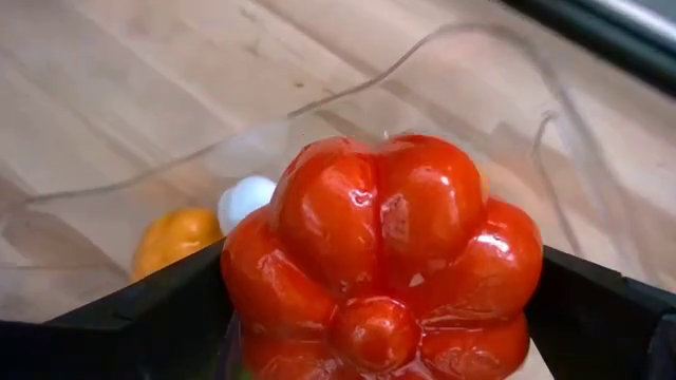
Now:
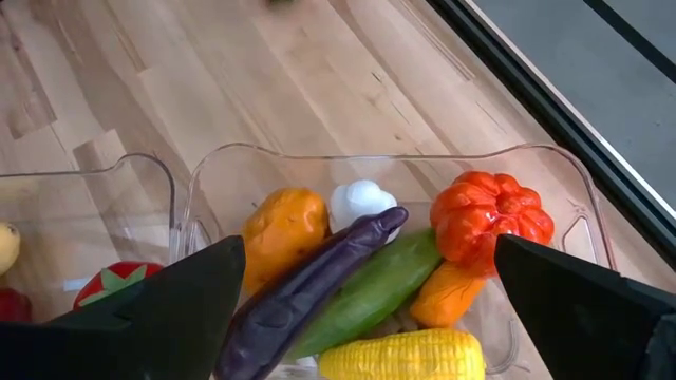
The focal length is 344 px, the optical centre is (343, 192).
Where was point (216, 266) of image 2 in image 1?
on the gripper
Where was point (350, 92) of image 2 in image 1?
[220, 48]
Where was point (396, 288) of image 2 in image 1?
hidden
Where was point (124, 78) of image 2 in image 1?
out of view
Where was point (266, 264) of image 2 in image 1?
hidden
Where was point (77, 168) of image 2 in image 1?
out of view
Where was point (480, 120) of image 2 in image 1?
[394, 17]
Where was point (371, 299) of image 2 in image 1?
hidden
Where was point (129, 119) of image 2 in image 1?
out of view
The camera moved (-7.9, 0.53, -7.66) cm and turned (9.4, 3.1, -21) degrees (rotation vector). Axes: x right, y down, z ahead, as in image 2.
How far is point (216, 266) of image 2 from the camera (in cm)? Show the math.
Match in image 1: it moves with the camera, so can't triangulate
Estimated depth ≈ 8.6 cm
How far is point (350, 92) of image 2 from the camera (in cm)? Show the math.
Match in image 1: (220, 48)
Lens distortion: small
Without the rotation = (220, 48) rotated by (-9.4, -3.1, 21) degrees = (255, 72)
Disparity in x = 255 − 350 = -95 px
Pixels from centre = 255 − 343 = -88 px
Depth = (focal length × move right − pixels from centre × move ahead) ÷ disparity = (344 × (-7.9) − (-88) × (-7.66)) ÷ (-95) = (-2717.6 − 674.08) ÷ (-95) = -3391.68 ÷ (-95) = 35.7 cm
